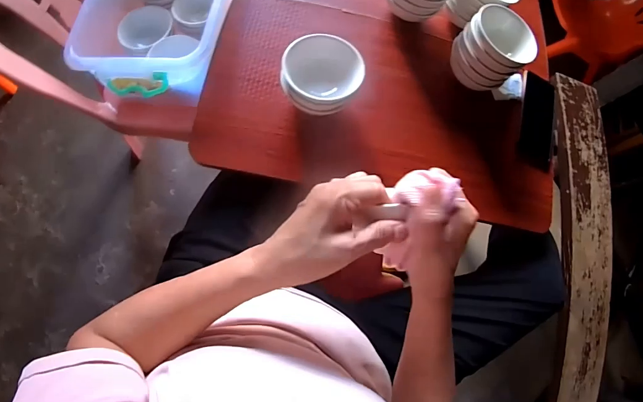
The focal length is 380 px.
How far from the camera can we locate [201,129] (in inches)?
19.66

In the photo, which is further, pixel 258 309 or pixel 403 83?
pixel 403 83

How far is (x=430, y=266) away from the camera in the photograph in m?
0.305

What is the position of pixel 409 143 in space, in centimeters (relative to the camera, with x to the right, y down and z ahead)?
(13.0, -8.5, 54.6)

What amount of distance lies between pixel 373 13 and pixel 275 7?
16.1 centimetres

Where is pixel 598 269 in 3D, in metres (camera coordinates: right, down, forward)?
(0.545, 0.130, 0.595)

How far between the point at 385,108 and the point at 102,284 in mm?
914

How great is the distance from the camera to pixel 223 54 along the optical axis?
1.705 ft

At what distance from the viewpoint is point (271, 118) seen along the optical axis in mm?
518

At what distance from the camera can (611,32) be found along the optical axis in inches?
39.87

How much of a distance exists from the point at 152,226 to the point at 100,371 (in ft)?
2.854

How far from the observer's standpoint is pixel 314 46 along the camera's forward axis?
0.456 metres

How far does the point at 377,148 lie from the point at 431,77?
0.162 m

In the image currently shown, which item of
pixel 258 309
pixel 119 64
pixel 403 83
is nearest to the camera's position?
pixel 258 309

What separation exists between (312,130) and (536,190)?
1.275ft

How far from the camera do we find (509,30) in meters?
0.462

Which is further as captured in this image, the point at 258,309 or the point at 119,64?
the point at 119,64

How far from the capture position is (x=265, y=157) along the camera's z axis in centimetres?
51.4

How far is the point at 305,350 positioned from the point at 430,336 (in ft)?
0.425

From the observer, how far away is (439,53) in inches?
22.88

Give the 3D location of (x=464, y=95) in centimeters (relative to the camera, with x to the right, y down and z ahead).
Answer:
(23.2, -17.2, 57.1)

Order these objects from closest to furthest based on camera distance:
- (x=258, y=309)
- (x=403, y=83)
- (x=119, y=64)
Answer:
(x=258, y=309) → (x=119, y=64) → (x=403, y=83)
